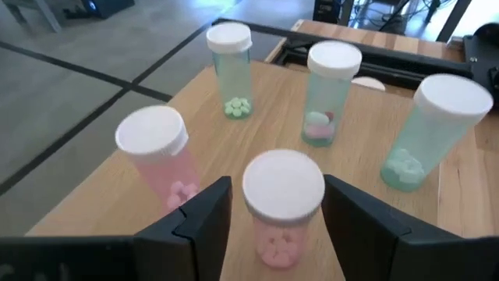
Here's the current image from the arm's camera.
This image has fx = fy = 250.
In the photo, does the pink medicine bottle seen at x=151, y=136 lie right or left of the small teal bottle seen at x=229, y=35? left
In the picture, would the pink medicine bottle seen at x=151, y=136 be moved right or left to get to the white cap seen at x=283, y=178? right
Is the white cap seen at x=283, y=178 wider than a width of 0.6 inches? yes
